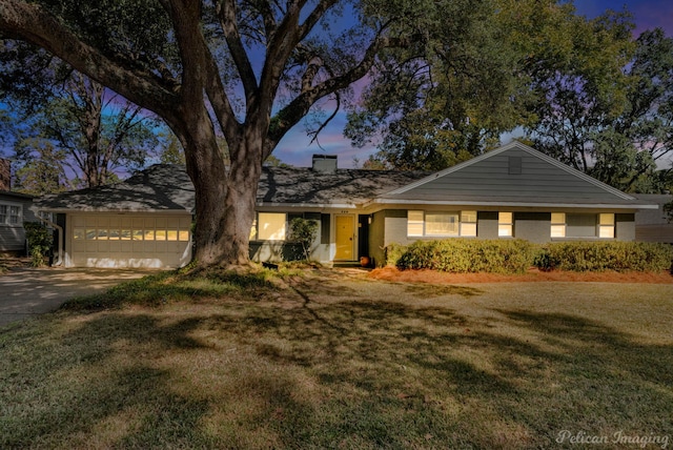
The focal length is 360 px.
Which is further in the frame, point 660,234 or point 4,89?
point 660,234

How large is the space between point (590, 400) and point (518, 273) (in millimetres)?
9310

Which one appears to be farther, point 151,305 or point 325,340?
point 151,305

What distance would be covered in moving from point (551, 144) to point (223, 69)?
79.6 feet

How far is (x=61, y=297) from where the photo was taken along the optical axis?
8.24 metres

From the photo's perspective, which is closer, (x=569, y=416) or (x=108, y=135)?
(x=569, y=416)

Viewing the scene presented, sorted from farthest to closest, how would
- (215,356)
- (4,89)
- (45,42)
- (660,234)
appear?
(660,234), (4,89), (45,42), (215,356)

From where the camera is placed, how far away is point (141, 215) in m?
14.8

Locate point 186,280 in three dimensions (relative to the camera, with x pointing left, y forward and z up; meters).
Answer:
(3.72, 8.90, -1.37)

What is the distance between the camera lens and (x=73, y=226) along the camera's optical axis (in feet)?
48.4

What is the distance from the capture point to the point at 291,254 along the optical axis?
49.6 feet

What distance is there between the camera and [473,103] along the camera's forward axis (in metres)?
12.6

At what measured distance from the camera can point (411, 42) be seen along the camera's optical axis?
11.2 metres

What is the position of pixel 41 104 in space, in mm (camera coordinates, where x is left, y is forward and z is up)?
(10918, 13281, 4457)

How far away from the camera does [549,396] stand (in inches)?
134

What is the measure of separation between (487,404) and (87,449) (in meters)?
3.20

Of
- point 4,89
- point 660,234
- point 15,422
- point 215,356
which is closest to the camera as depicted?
point 15,422

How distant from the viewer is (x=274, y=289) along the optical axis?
29.9 ft

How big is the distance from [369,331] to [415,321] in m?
1.11

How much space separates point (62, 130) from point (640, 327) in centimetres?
2777

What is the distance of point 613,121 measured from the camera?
25.0 meters

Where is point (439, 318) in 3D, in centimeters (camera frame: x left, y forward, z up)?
(-186, 652, -169)

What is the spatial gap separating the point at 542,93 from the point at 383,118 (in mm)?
15295
